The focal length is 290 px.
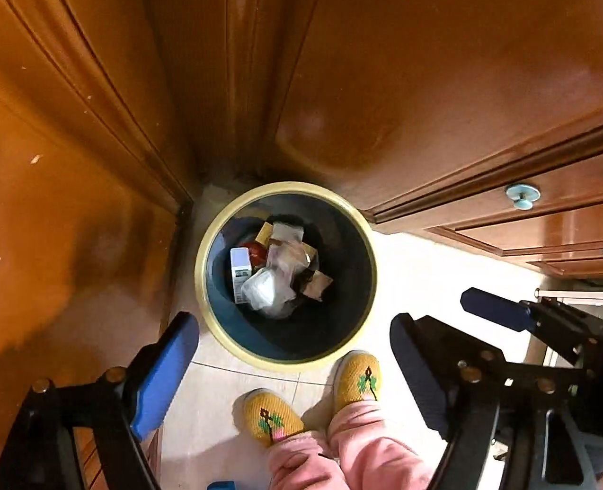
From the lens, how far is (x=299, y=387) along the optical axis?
600 millimetres

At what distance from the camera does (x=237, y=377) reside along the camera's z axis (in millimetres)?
577

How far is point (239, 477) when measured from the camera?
0.560 meters

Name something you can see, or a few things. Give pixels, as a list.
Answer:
- trash bin (286, 275)

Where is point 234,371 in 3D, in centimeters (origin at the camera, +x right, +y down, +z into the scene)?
(-14.4, 27.3, 57.8)

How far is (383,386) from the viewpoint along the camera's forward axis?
1.961 ft

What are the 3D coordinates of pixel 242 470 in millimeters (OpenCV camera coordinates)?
(-147, 568, 563)

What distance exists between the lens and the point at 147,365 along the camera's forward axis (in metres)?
0.082

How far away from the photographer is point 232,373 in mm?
576

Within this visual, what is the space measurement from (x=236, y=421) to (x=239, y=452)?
0.098 meters

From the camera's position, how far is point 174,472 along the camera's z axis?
53.2 centimetres

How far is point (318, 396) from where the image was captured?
605 millimetres
